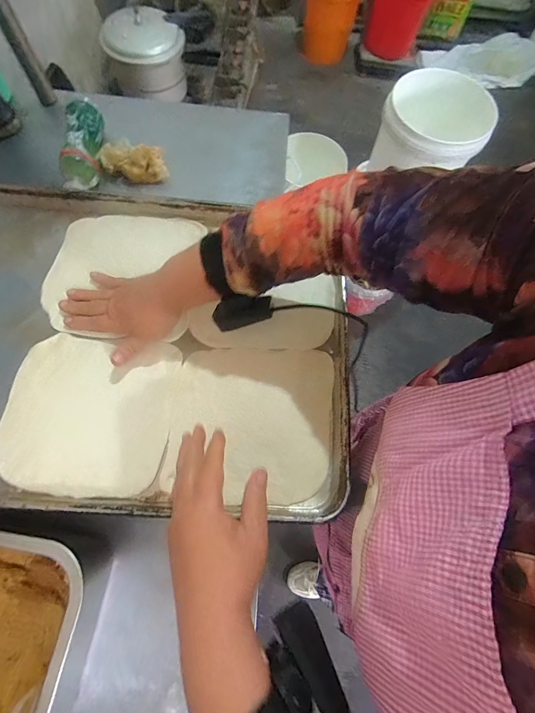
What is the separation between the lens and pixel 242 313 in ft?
1.268

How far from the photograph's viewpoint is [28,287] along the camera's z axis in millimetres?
440

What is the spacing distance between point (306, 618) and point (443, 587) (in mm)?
110

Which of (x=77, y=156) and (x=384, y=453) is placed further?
(x=77, y=156)

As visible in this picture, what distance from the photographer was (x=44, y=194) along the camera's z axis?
1.493 ft

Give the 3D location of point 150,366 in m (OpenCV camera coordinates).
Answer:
(-0.144, 0.012, 0.403)

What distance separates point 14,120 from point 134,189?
11.65 inches

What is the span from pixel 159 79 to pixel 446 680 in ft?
5.460

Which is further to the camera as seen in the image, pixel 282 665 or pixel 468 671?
pixel 282 665

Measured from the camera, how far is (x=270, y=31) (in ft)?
6.256

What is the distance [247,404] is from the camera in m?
0.398

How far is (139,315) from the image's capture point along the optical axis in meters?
0.366

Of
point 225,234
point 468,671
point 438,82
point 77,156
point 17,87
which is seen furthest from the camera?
point 438,82

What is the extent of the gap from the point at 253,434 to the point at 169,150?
618mm

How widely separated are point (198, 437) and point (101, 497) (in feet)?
0.478

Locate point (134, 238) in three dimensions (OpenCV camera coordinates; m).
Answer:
(-0.189, -0.168, 0.464)

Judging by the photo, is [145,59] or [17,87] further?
[145,59]

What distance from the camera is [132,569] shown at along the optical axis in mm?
463

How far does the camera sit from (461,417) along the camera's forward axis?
0.770ft

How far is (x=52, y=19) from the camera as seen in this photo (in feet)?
3.630

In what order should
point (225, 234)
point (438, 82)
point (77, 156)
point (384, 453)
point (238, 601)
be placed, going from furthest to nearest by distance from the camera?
point (438, 82)
point (77, 156)
point (225, 234)
point (384, 453)
point (238, 601)

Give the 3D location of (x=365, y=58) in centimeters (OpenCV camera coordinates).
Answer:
(57.2, -174.4, 191.7)

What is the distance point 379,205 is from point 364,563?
0.283 meters
